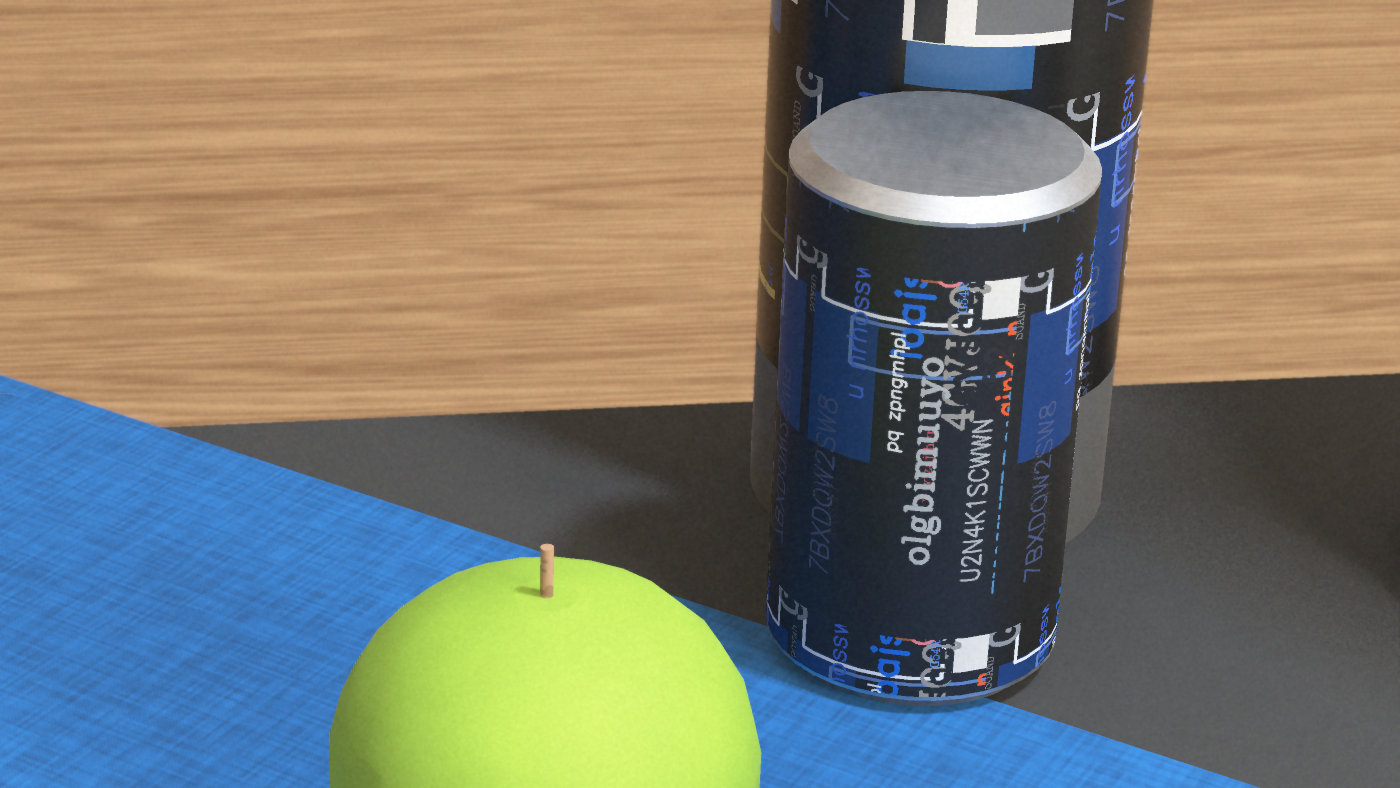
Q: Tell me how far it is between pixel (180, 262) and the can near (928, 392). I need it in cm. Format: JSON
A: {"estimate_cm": 204.2}
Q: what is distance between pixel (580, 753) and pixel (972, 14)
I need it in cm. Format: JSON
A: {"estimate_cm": 20.8}
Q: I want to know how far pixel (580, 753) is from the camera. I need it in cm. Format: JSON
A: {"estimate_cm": 54.9}
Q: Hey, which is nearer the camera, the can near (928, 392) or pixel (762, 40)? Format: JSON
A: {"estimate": "can near (928, 392)"}
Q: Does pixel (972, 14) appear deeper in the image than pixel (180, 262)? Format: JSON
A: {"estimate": false}
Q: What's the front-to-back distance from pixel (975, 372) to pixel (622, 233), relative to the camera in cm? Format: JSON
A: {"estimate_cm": 206.5}
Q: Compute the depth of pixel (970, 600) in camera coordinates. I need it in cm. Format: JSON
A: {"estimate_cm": 66.5}
